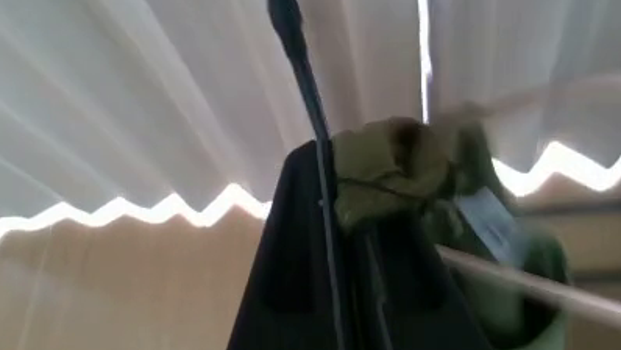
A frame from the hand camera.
Query: Tell me how much more distant the surface at (19, 208) is than the surface at (21, 63). (in cm) Just the number.
Result: 54
Query: Estimate how far from the lens the surface at (67, 196) is. (in cm) Just the number.
Result: 140
Query: I want to know how far the surface at (178, 228) is from the camera. (in cm) Just the number.
Result: 140
Query: Of the surface at (103, 288) and the surface at (559, 144), which sits deeper in the scene?
Result: surface at (103, 288)
Query: does the surface at (506, 28) sit further than 36 centimeters away from the lens
Result: Yes
